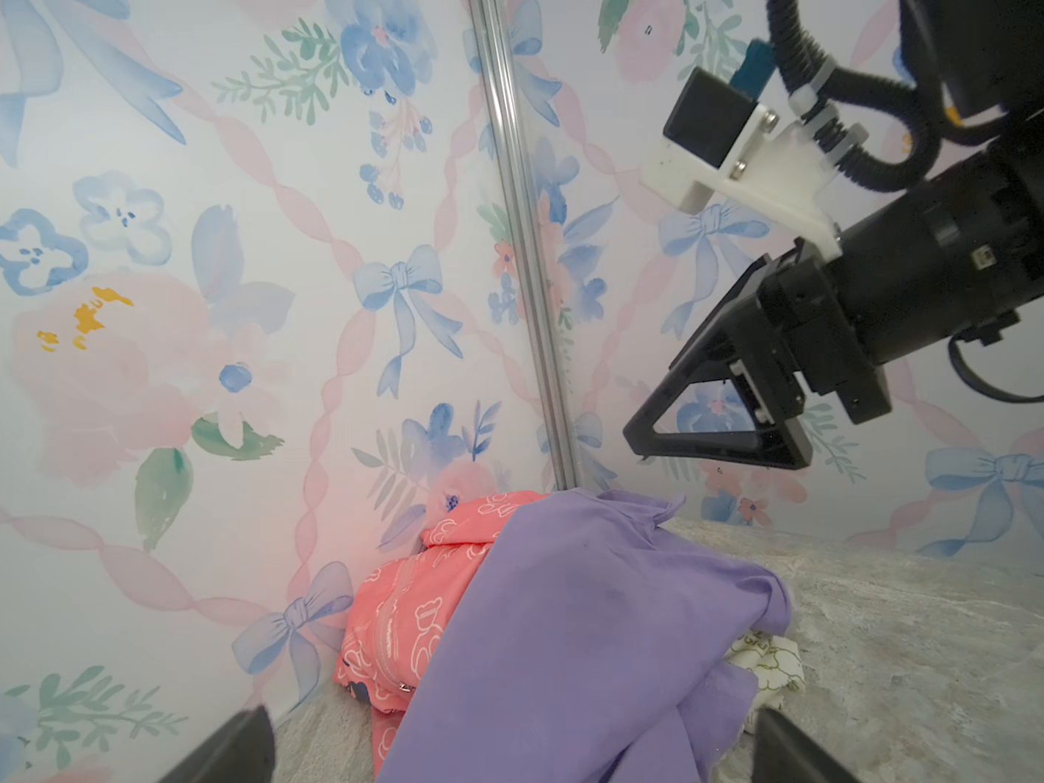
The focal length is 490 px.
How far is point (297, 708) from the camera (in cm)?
56.1
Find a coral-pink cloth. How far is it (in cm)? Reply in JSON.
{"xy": [408, 595], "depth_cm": 48.3}
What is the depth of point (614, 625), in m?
0.375
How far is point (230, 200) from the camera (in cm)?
49.6
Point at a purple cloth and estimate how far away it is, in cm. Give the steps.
Pixel: (574, 718)
Opposite edges: (437, 650), (708, 780)
Apparent size = √((708 − 437)² + (780 − 650)²) = 301 px
Real size ≈ 21.2 cm
Distance = focal length × real size ÷ apparent size = 490 × 21.2 ÷ 301 = 34.5 cm
